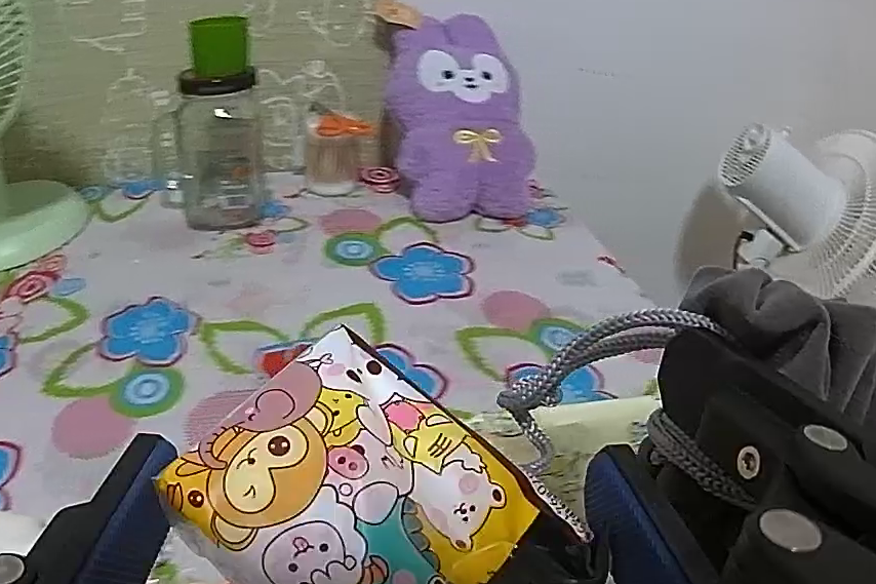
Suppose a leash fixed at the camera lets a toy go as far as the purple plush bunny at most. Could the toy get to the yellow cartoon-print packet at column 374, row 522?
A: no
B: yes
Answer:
B
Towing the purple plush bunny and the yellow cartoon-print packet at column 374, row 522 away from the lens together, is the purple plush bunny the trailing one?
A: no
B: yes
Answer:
A
